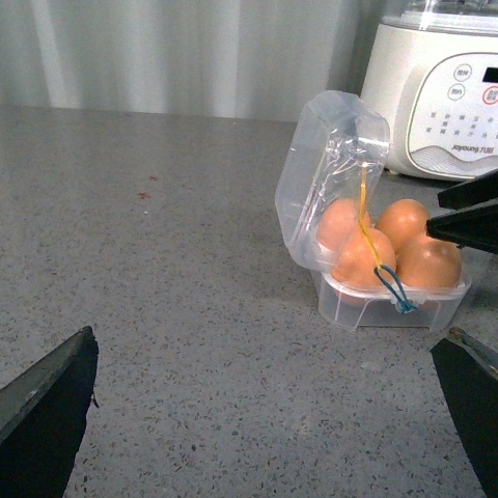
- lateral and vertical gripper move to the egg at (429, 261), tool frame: 118 mm to the right, then 64 mm down
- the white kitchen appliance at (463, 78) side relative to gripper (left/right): right
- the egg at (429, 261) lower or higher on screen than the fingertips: higher
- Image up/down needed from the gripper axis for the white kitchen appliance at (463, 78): up
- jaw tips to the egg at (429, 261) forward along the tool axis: 145 mm
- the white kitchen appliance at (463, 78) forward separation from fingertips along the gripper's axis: 381 mm
